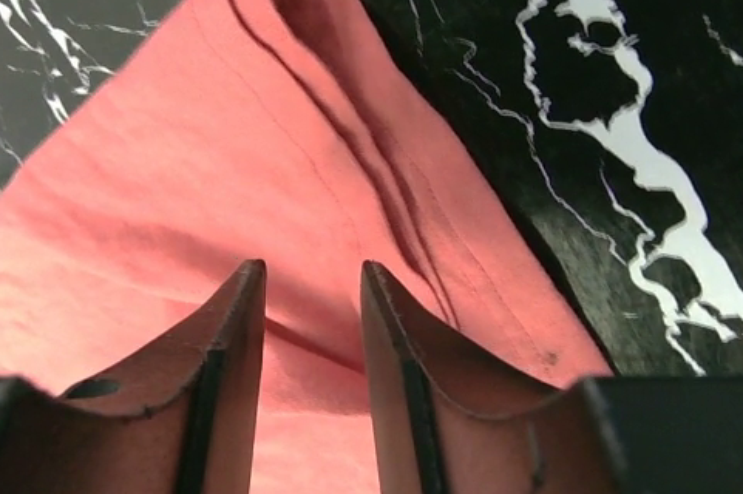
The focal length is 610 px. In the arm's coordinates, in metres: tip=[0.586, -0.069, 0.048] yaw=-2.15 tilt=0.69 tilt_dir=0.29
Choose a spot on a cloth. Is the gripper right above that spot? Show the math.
Cloth: pixel (261, 131)
Where the gripper would land: (364, 224)
Offset right in the image ≈ -0.031 m
Offset up in the image ≈ 0.022 m
Image right, in the arm's axes = (cos(yaw), sin(yaw)) = (cos(-2.15), sin(-2.15)) = (-0.547, -0.837)
Image up, in the arm's axes = (-sin(yaw), cos(yaw)) = (0.837, -0.547)
Move = offset right * image right + offset up * image up = -0.031 * (-0.547, -0.837) + 0.022 * (0.837, -0.547) = (0.035, 0.014) m
Target = tip + move = (0.586, -0.069) + (0.035, 0.014) = (0.621, -0.055) m
Length of the move = sqrt(0.035^2 + 0.014^2) = 0.038 m
Lined up (within 0.02 m)? 0.038 >= 0.02, so no
